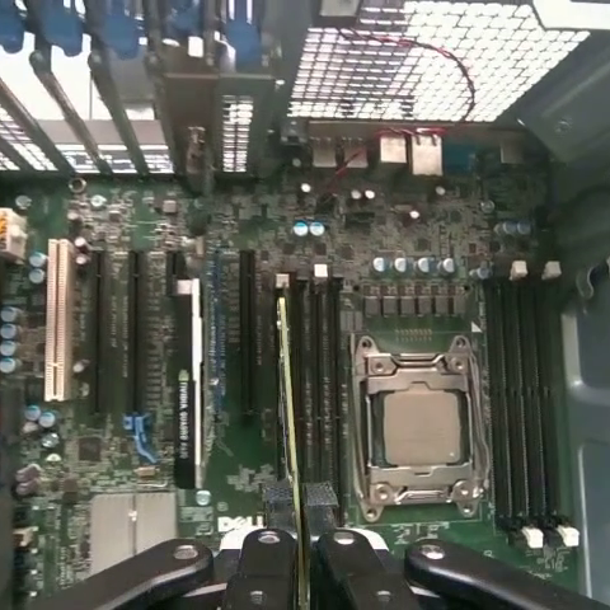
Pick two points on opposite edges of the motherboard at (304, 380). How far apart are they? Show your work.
Real size ≈ 31.1 cm
Edge pixels: (5, 385), (556, 376)
Size in the image = sqrt((556 - 5)^2 + (385 - 376)^2) = 551 px
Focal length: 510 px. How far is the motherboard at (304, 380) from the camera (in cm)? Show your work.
Distance from the camera = focal length * real size / size in the image = 510 * 31.1 / 551 = 28.8 cm
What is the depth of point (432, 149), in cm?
27.2
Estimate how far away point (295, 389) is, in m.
0.278
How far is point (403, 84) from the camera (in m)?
0.230
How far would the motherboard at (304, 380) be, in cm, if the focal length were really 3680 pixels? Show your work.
Distance from the camera = focal length * real size / size in the image = 3680 * 31.1 / 551 = 207.7 cm
